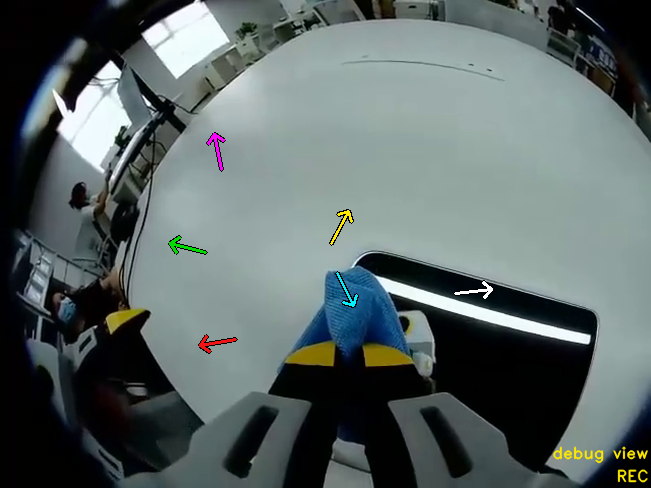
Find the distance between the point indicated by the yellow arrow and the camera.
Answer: 0.180 m
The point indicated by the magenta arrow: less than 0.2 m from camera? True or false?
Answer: false
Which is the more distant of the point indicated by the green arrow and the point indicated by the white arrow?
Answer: the point indicated by the green arrow
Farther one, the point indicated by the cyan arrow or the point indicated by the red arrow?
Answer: the point indicated by the red arrow
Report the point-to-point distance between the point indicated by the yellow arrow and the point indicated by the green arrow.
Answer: 0.263 m
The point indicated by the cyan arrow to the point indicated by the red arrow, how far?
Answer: 0.178 m
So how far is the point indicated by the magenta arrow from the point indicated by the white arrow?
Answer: 0.486 m
